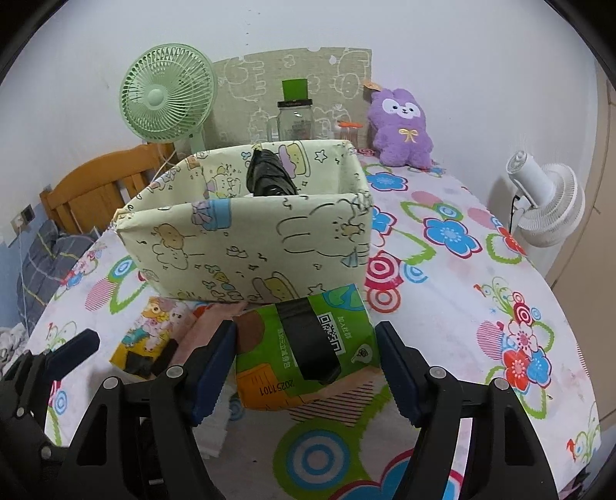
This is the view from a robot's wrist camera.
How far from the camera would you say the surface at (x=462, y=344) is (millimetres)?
148 mm.
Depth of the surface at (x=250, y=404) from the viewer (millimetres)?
91 mm.
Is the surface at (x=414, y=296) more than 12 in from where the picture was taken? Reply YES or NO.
NO.
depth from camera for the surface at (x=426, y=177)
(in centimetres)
39.8 cm.
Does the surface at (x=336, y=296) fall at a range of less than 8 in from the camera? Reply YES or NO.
YES.
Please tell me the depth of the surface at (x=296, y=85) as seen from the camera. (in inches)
14.4 in.
